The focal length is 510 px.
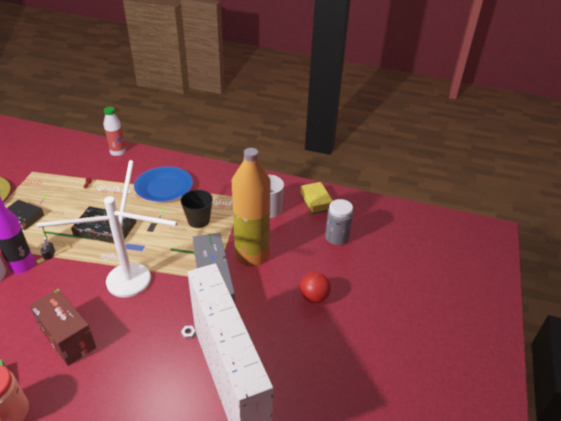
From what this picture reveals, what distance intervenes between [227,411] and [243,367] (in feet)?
0.541

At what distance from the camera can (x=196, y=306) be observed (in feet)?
3.245

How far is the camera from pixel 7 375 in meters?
0.894

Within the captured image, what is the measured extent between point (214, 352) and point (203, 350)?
0.549ft

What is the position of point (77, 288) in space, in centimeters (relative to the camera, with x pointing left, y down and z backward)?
(48.1, 18.5, -119.5)

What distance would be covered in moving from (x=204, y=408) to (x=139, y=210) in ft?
2.068

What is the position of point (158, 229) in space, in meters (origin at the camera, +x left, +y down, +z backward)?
(0.328, 0.050, -1.360)

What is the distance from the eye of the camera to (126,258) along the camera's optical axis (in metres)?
1.157

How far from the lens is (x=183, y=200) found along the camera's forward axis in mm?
1353

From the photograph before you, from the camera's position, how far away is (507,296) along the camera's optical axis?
3.982ft

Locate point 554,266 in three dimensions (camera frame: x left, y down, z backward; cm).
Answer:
(-136.9, 27.8, -257.3)

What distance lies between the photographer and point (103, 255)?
4.202 feet

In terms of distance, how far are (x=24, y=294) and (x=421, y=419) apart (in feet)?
2.987

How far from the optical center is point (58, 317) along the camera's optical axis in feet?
3.388

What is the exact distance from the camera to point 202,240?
123.0cm

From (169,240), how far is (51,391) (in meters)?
0.465

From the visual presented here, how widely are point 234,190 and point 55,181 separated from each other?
680 mm

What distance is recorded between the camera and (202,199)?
4.542 ft
